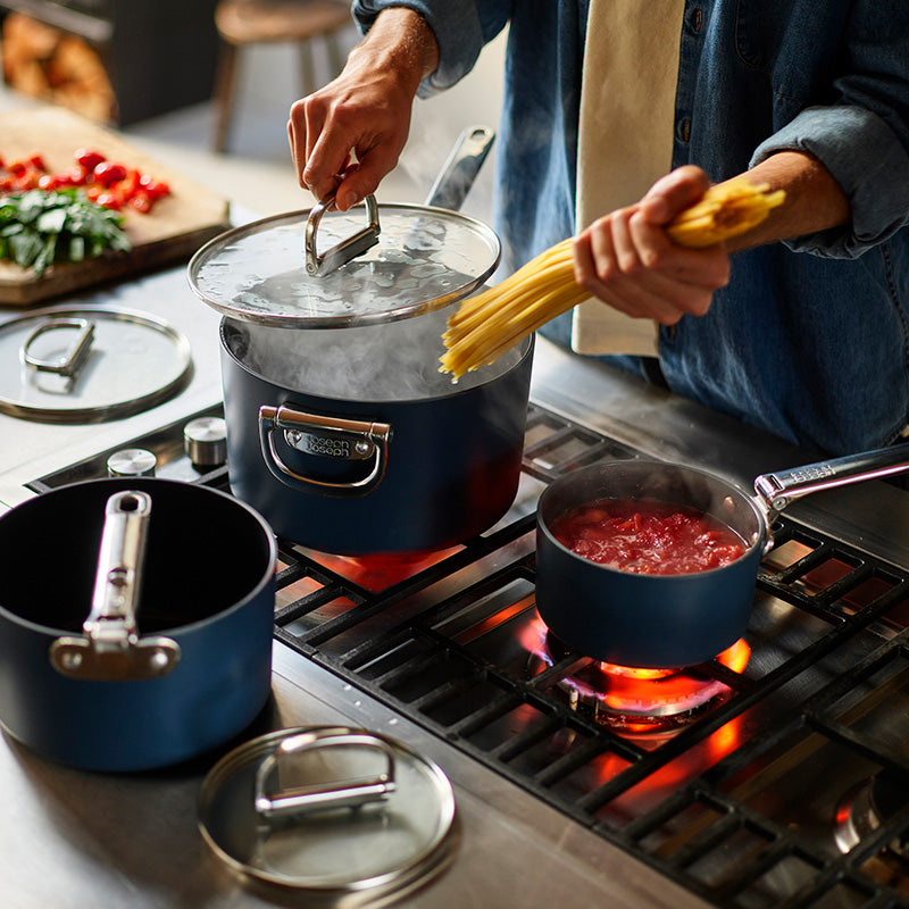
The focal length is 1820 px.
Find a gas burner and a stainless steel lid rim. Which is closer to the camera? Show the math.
Gas burner: at (635, 686), depth ≈ 125.4 cm
Stainless steel lid rim: at (327, 831), depth ≈ 111.4 cm
Comparison: 111.4 < 125.4
Answer: stainless steel lid rim
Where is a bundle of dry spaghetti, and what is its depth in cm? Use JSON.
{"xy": [559, 286], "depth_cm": 121.0}
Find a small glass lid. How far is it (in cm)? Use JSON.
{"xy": [355, 285], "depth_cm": 134.0}
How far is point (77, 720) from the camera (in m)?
1.12
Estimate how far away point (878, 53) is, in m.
1.33
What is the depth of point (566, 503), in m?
1.29
